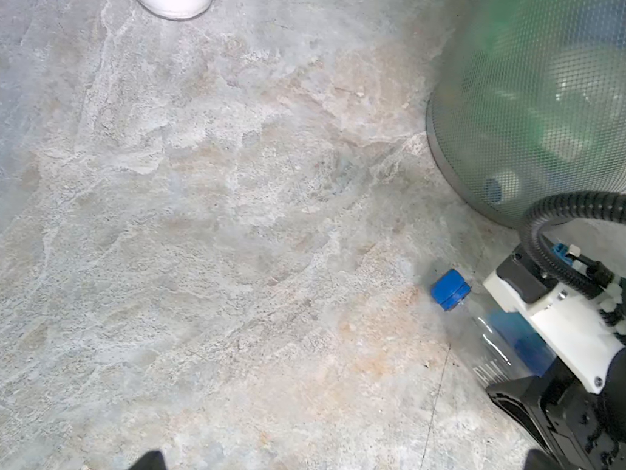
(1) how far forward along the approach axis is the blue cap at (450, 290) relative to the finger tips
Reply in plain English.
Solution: Approximately 0.246 m.
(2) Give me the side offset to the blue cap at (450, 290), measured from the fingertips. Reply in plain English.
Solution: From here, 0.099 m right.
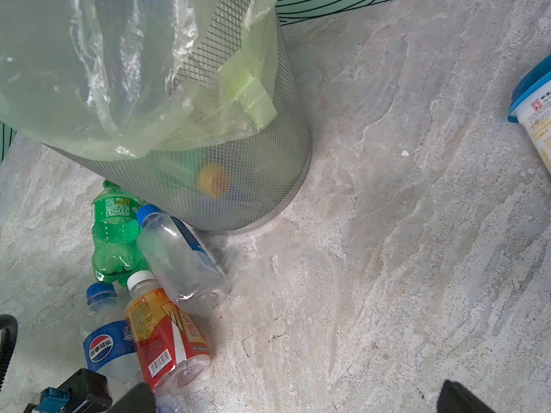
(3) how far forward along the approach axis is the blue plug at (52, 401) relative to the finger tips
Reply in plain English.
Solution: Approximately 0.088 m.
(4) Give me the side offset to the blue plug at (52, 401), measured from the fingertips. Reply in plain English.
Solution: From here, 0.190 m left.
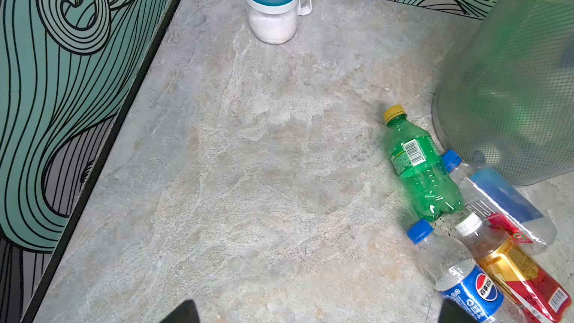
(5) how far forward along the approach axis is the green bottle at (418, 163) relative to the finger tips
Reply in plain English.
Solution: Approximately 0.229 m.
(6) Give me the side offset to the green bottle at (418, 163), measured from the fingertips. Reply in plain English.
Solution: From here, 0.132 m right.
